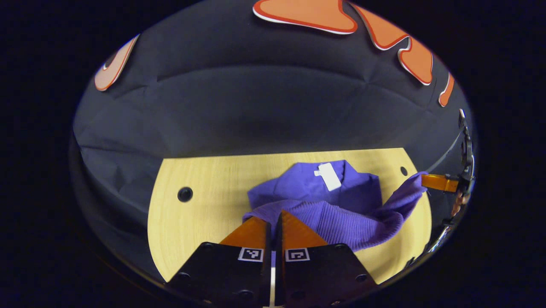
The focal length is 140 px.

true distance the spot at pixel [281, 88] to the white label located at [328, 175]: 0.325m
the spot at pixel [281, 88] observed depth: 0.201m
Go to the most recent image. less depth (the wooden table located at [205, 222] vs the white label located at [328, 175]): the wooden table
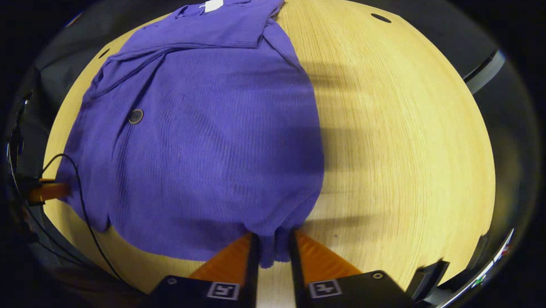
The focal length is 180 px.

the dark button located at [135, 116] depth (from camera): 0.154m
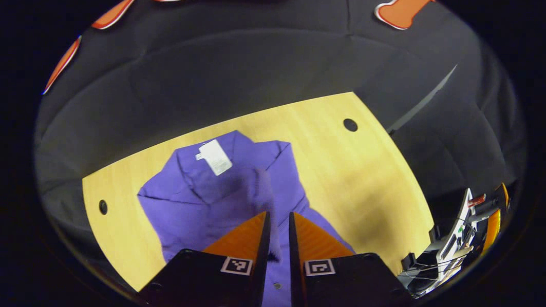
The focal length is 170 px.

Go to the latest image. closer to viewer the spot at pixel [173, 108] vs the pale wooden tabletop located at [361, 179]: the spot at pixel [173, 108]
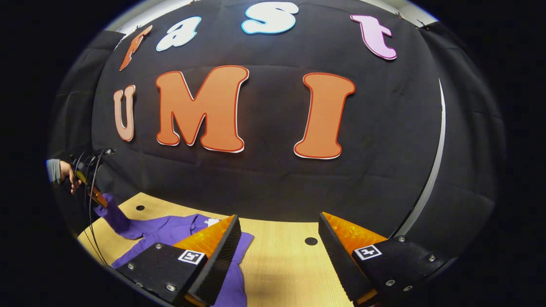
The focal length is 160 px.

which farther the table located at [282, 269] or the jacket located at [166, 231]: the jacket
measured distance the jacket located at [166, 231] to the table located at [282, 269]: 0.471m
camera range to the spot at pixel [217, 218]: 0.649m
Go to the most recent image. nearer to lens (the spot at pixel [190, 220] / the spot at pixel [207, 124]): the spot at pixel [207, 124]
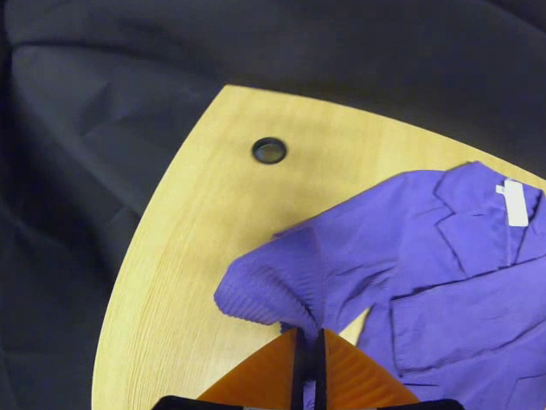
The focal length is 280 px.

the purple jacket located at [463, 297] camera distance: 0.292m
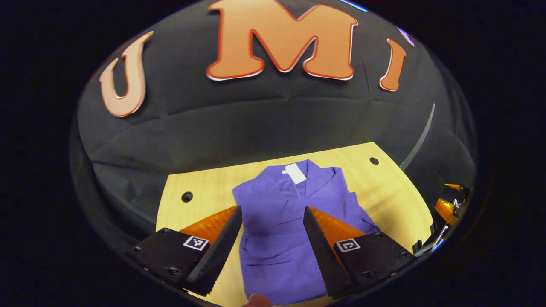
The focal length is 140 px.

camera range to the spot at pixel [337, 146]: 0.616m
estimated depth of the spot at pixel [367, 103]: 0.364m
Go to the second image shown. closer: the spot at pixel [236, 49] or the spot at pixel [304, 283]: the spot at pixel [304, 283]
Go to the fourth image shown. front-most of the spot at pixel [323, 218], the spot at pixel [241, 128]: the spot at pixel [323, 218]
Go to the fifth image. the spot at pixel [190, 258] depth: 0.356m
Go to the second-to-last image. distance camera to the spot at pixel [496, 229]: 0.346m
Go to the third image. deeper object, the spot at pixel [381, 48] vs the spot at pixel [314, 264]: the spot at pixel [381, 48]
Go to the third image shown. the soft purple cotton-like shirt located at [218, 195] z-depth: 0.366m
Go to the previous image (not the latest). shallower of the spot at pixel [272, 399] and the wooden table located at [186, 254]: the spot at pixel [272, 399]
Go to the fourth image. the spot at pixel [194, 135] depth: 0.456m
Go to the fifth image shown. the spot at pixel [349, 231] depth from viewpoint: 0.370m
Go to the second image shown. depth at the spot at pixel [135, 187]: 0.135m
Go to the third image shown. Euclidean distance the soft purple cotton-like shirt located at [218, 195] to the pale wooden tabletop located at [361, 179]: 0.395m
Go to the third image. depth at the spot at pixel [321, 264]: 0.062m
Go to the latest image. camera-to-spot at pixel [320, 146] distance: 0.592m
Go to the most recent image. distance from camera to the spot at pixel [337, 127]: 0.496m
